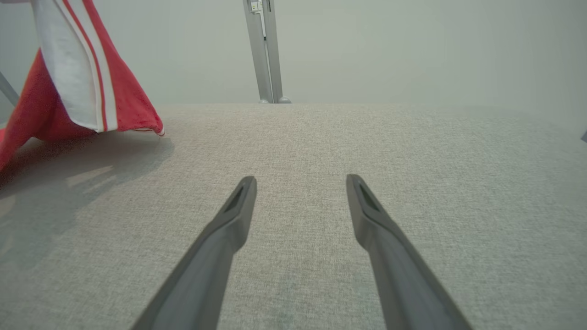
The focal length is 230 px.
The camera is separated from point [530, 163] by 0.228m.
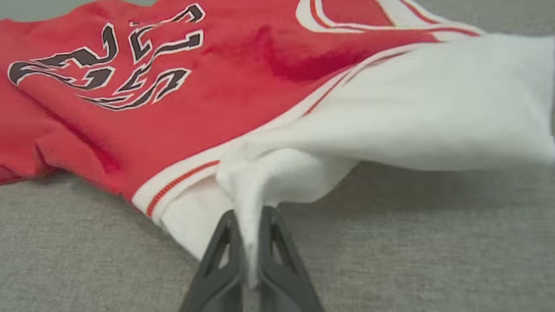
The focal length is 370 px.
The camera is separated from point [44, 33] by 0.332m.
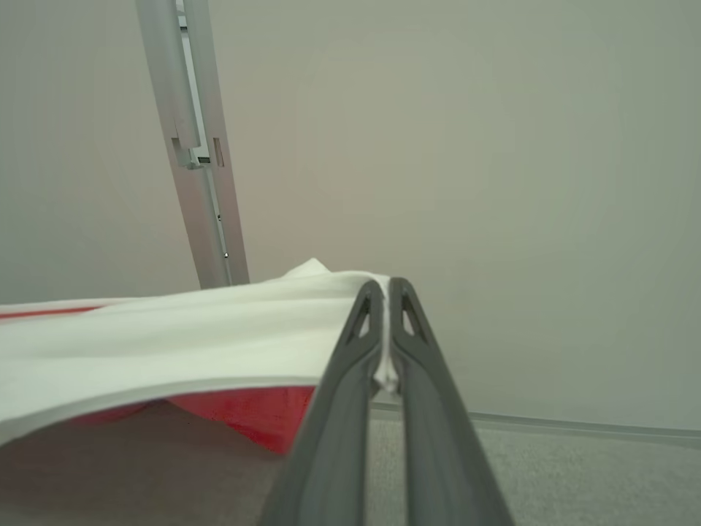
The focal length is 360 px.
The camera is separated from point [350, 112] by 0.436m.
